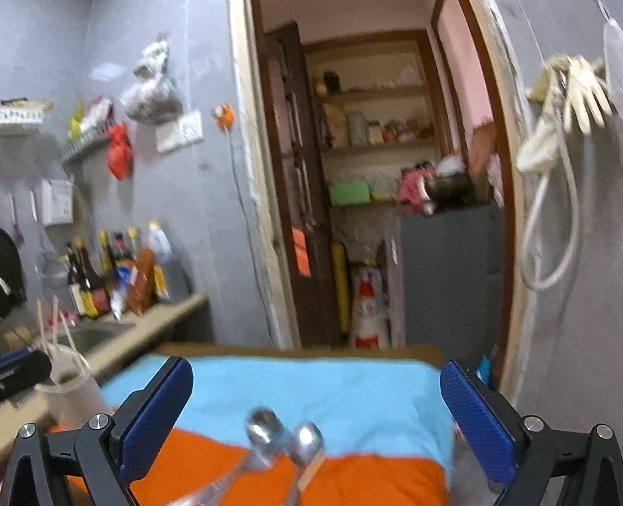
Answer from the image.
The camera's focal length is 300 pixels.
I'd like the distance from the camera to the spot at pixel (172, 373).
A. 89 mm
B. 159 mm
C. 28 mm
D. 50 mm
A

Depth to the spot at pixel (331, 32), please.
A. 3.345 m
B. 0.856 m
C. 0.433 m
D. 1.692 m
D

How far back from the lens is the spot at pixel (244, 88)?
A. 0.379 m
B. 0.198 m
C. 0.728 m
C

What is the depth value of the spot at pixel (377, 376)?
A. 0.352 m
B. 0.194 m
A

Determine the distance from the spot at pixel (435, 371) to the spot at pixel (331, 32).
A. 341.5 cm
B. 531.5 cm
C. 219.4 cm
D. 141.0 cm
C

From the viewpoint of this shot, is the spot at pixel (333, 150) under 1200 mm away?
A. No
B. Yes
A

